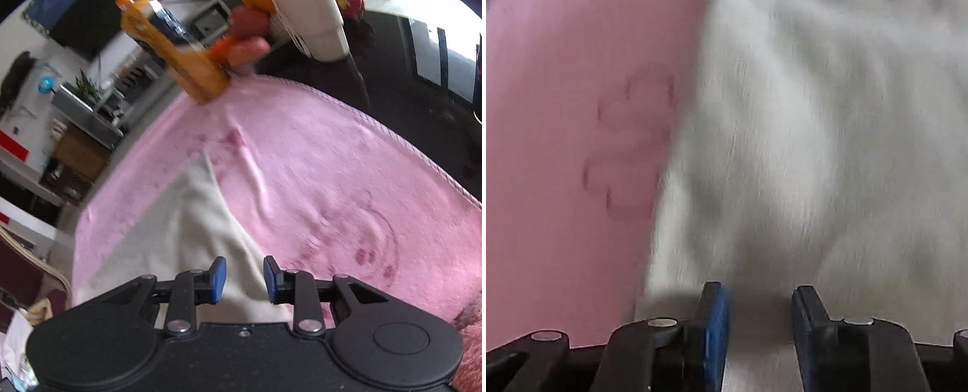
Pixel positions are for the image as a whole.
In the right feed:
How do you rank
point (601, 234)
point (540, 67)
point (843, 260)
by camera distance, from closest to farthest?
point (843, 260)
point (601, 234)
point (540, 67)

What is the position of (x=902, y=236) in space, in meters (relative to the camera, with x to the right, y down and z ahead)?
(0.058, 0.014, 0.171)

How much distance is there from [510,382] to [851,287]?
109mm

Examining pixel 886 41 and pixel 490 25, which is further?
pixel 490 25

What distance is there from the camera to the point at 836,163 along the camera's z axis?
183mm

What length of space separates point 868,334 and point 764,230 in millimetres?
73

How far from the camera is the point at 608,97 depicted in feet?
0.771

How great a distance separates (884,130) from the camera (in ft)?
0.635

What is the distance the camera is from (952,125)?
0.196 meters

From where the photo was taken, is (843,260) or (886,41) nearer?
(843,260)

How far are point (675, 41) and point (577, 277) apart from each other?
0.425 feet

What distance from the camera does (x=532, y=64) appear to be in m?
0.247

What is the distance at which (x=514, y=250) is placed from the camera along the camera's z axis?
7.54 inches

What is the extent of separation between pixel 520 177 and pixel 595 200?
36 millimetres

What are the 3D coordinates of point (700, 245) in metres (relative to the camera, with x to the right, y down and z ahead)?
(-0.008, 0.015, 0.165)

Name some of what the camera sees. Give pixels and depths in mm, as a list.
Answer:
- pink blanket [556, 69]: 245 mm
- cream folded garment [961, 140]: 193 mm

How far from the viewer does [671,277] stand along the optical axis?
16.0cm

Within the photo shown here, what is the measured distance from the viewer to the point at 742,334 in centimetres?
15.3
